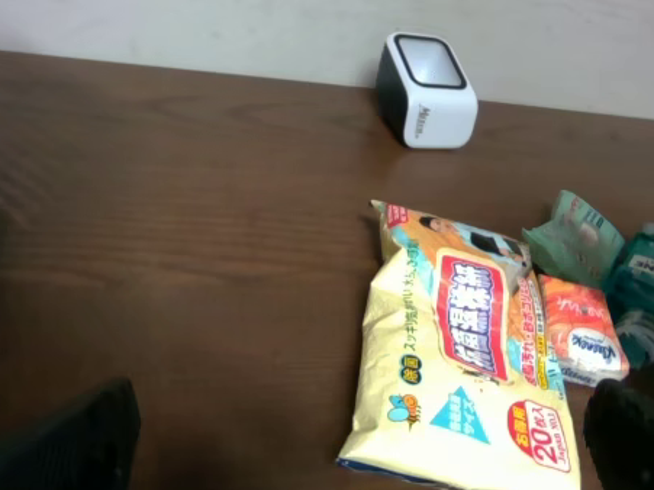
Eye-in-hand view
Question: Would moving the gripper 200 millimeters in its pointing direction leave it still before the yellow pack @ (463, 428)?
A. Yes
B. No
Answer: B

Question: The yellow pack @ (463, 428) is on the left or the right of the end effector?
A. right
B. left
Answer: A

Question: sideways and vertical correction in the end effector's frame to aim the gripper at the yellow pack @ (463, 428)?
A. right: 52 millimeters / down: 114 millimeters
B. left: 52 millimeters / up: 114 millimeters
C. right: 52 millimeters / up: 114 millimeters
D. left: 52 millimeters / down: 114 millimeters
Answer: A

